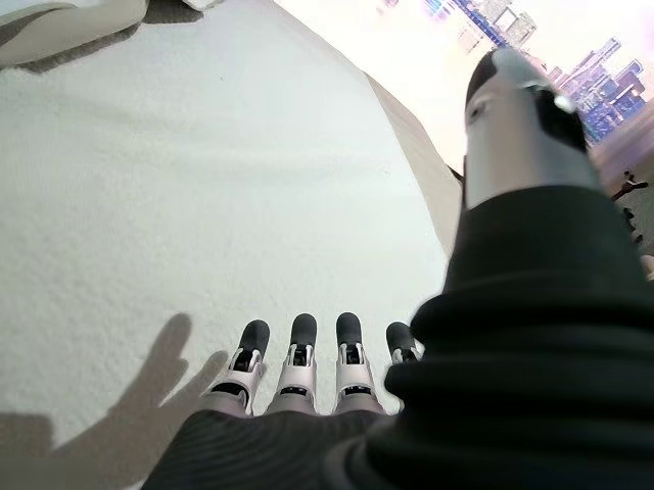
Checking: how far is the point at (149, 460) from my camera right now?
6.9 in.
